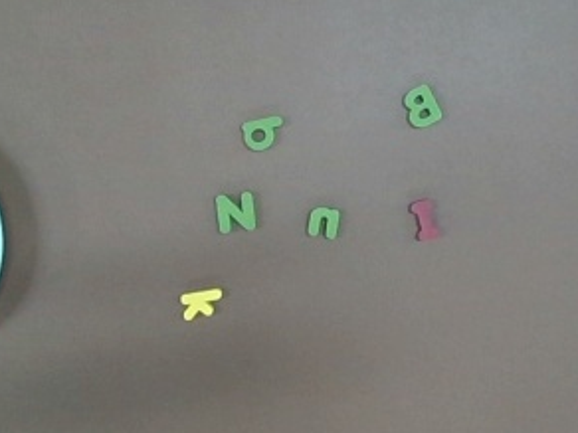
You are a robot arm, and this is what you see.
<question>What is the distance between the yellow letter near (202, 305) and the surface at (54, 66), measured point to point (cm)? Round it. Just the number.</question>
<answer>23</answer>
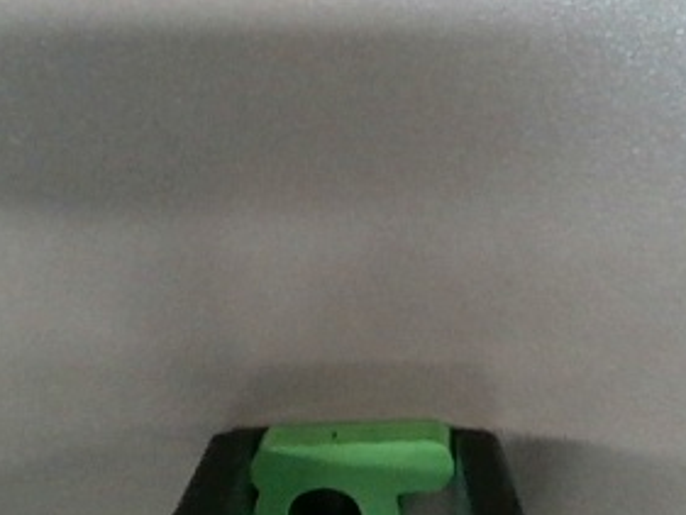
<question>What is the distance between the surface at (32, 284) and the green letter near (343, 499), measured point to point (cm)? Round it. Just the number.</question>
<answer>6</answer>
